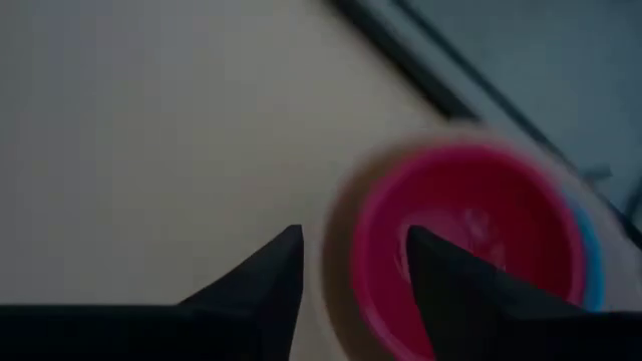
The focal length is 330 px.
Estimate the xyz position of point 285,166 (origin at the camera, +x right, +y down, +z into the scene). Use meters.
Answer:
(-0.028, -0.011, 0.245)

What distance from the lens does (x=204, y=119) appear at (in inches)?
9.45

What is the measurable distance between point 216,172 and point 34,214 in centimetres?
11.2

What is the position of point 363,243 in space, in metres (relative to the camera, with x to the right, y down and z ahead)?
(0.019, 0.029, 0.155)

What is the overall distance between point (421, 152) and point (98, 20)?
254 mm

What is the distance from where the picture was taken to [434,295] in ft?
0.275

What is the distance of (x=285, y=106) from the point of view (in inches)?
10.13

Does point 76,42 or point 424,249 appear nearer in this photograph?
point 424,249

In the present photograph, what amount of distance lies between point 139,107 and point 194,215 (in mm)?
88

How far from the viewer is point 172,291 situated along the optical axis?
0.207 meters

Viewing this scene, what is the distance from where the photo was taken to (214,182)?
23.0 centimetres

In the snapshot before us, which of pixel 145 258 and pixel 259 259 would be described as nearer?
pixel 259 259

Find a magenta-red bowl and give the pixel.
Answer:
(471, 241)

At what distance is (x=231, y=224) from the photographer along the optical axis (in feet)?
0.741

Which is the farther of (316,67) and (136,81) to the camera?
(316,67)

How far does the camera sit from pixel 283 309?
0.248 feet

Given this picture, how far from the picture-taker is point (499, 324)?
5.8cm
